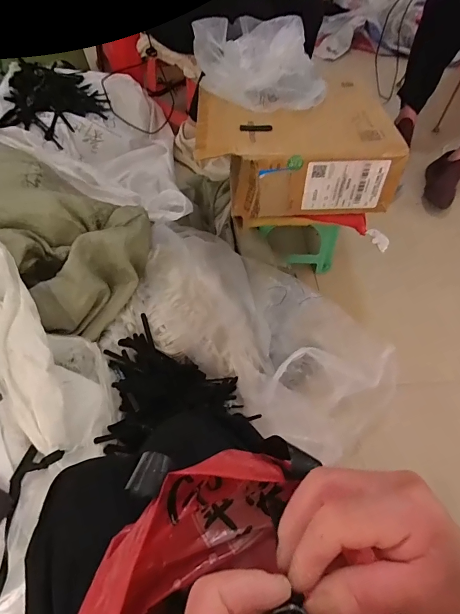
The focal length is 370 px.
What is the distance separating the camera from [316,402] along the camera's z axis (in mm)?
763

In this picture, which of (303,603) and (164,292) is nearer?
(303,603)

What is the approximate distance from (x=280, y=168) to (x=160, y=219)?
0.320 meters

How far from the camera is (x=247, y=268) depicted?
0.833m

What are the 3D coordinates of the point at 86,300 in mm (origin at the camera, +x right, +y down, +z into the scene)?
(-265, -13, 685)

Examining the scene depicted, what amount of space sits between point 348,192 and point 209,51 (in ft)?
1.382

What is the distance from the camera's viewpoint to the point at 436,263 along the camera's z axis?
108.4cm

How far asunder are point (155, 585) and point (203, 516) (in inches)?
2.23

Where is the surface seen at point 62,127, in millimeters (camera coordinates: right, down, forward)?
(-492, -525, 1086)

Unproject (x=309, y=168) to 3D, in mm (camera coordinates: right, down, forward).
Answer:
(147, -257, 687)

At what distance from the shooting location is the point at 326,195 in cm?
73.0

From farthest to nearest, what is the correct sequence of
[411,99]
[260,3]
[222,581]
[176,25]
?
[411,99] > [176,25] > [260,3] > [222,581]

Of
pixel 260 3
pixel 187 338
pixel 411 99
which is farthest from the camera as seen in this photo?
pixel 411 99

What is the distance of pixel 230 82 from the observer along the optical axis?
0.784 metres

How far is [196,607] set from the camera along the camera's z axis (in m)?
0.151

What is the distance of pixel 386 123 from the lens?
0.713 meters

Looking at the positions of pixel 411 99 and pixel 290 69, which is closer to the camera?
pixel 290 69

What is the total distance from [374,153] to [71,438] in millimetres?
722

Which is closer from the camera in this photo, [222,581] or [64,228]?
[222,581]

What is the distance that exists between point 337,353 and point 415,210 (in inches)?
27.19

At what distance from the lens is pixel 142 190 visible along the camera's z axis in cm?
109.1

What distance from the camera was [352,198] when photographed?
2.419 feet

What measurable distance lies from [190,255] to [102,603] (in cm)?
58.7
